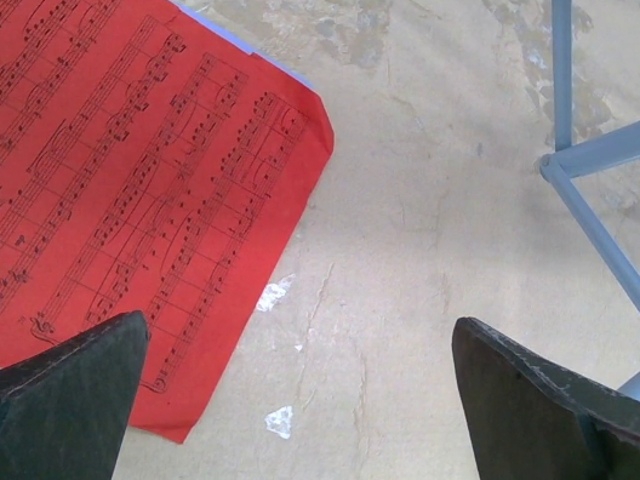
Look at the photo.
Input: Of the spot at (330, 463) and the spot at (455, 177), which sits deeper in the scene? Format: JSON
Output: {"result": "spot at (455, 177)"}
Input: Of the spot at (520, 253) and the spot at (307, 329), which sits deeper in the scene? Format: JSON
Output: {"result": "spot at (520, 253)"}
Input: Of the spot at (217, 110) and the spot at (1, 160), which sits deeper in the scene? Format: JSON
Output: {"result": "spot at (217, 110)"}
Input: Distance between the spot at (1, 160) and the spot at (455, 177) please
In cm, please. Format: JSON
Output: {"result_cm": 27.5}
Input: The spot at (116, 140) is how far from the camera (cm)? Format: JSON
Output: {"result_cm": 27.7}
